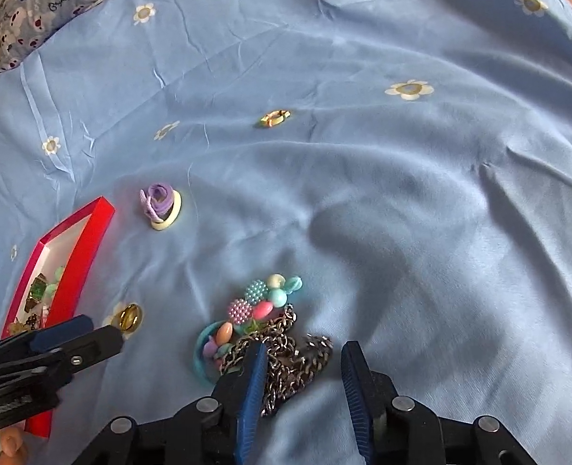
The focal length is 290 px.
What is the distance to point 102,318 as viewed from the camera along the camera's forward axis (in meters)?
0.208

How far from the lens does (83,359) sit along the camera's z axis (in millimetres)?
123

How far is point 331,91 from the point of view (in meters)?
0.284

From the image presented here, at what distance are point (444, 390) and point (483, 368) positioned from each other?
0.057 feet

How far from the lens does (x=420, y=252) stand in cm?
12.4

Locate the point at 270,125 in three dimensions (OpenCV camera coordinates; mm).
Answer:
(-15, -99, 258)

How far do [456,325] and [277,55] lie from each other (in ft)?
1.338

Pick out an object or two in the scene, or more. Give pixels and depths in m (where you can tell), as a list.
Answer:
- red tray [77, 252]: 0.261 m
- floppy chain [291, 367]
- gold ring [129, 317]

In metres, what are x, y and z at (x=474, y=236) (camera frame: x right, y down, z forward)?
(0.092, -0.001, 0.122)

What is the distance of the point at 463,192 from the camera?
5.58 inches

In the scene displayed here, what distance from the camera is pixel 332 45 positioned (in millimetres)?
344

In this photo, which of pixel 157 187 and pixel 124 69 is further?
pixel 124 69

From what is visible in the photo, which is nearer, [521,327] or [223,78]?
[521,327]

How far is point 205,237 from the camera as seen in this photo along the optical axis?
0.207 m

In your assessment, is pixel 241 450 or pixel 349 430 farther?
pixel 349 430

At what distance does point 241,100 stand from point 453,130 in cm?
26.5

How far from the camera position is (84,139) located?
0.468 meters

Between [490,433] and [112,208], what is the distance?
40.2 cm
